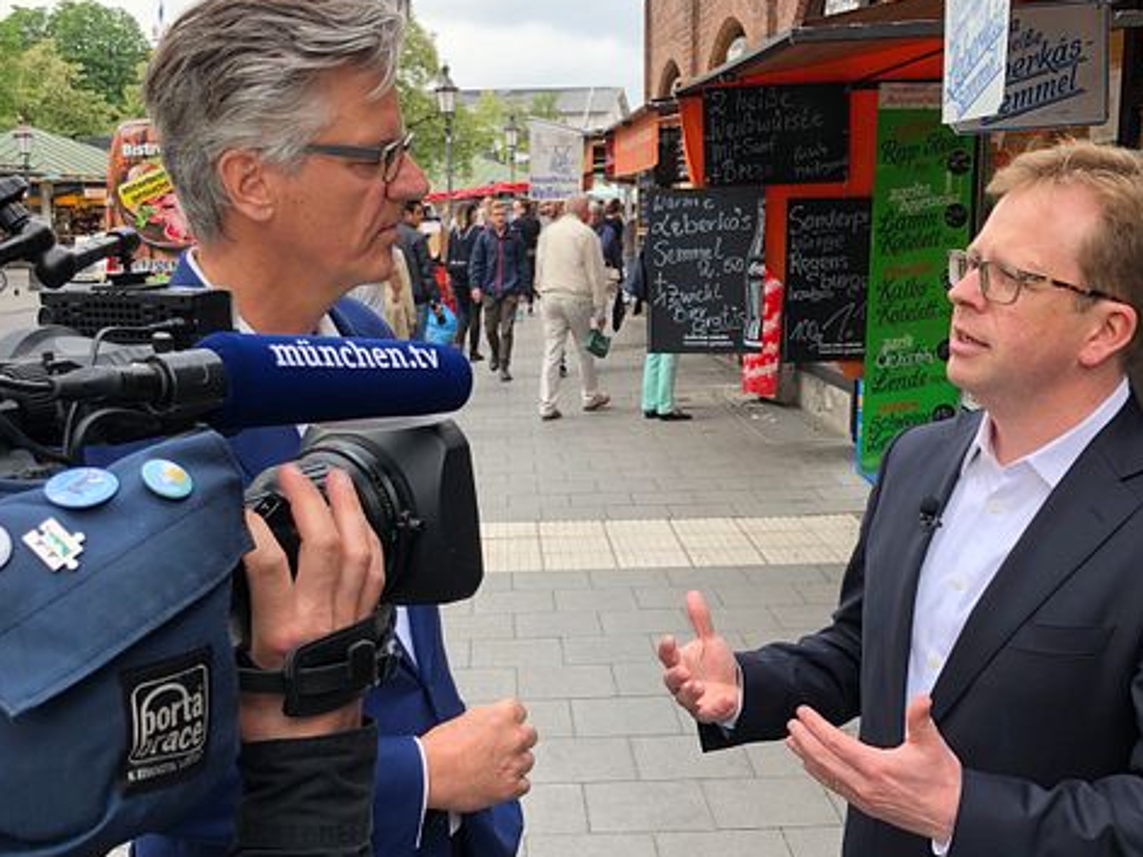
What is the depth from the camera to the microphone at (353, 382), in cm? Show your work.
Edge pixels: (226, 383), (470, 363)
Physical size across the line of sight ≈ 22.6 cm
Size in the image = sqrt((470 - 226)^2 + (383 - 363)^2) = 245 px
Focal length ≈ 1230 px
Distance from the camera = focal length * physical size / size in the image = 1230 * 22.6 / 245 = 113.5 cm
